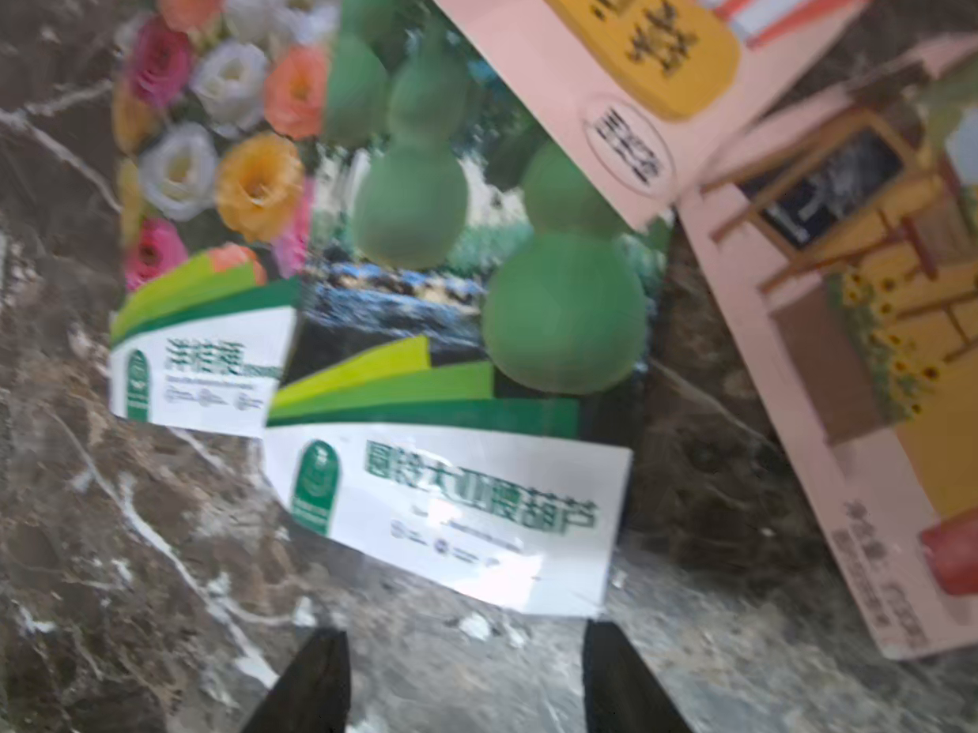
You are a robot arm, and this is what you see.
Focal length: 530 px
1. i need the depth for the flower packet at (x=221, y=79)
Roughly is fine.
around 199 mm
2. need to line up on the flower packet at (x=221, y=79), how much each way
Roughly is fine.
92 mm left and 84 mm up
